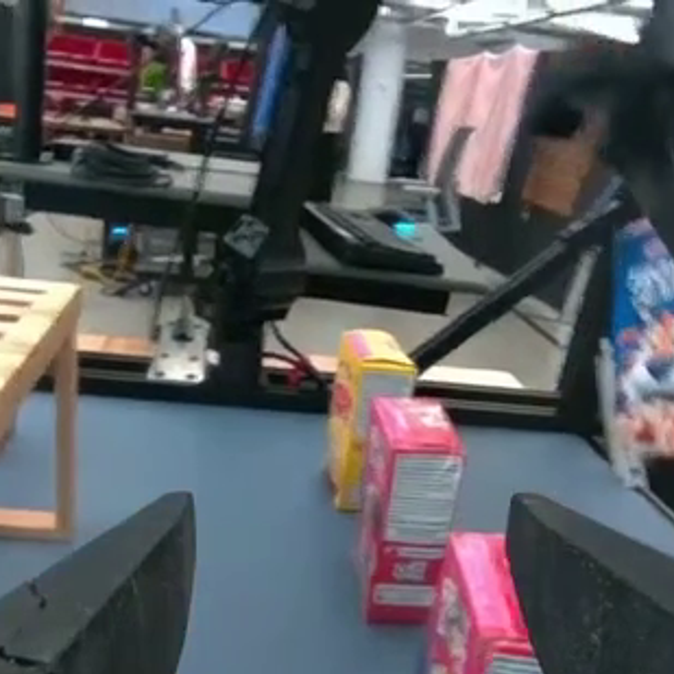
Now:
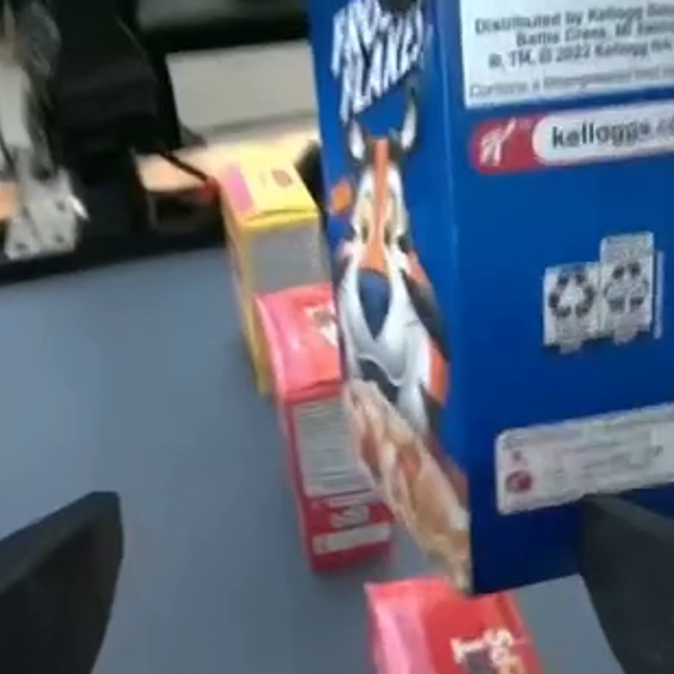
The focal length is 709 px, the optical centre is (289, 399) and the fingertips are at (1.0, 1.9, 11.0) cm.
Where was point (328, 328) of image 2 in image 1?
[425, 418]
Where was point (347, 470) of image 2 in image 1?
[424, 522]
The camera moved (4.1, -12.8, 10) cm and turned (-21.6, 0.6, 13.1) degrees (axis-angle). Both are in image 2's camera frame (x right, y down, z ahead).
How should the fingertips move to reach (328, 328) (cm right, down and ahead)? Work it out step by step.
In image 1: (425, 418)
Lens distortion: small
With the camera's turn undone = (425, 418) rotated by (21.6, -0.6, -13.1) degrees = (395, 109)
Shift in y = 109 - 328 = -219 px
Pixels from centre = 109 - 399 = -290 px
Depth = (focal length × move down - pixels from centre × move ahead) / shift = (709 × (-12.8) - (-290) × 10) / (-219) = (-9075.2 - (-2900)) / (-219) = -6175.2 / (-219) = 28.2 cm
Right of the camera = (x - centre x) × depth / focal length = (328 - 289) × 28.2 / 709 = 1.6 cm
Down from the camera = (y - centre y) × depth / focal length = (328 - 399) × 28.2 / 709 = -2.8 cm
Offset = (right, down, depth) - fingertips = (1.6, -2.8, 28.2) - (1.0, 1.9, 11.0) = (0.6, -4.7, 17.2) cm
Between the fingers? no
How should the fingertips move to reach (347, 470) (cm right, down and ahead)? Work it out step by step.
In image 1: (424, 522)
Lens distortion: small
With the camera's turn undone = (424, 522) rotated by (21.6, -0.6, -13.1) degrees = (412, 220)
Shift in y = 220 - 470 = -250 px
Pixels from centre = 220 - 399 = -179 px
Depth = (focal length × move down - pixels from centre × move ahead) / shift = (709 × (-12.8) - (-179) × 10) / (-250) = (-9075.2 - (-1790)) / (-250) = -7285.2 / (-250) = 29.1 cm
Right of the camera = (x - centre x) × depth / focal length = (347 - 289) × 29.1 / 709 = 2.4 cm
Down from the camera = (y - centre y) × depth / focal length = (470 - 399) × 29.1 / 709 = 2.9 cm
Offset = (right, down, depth) - fingertips = (2.4, 2.9, 29.1) - (1.0, 1.9, 11.0) = (1.4, 1.0, 18.1) cm
Between the fingers? no
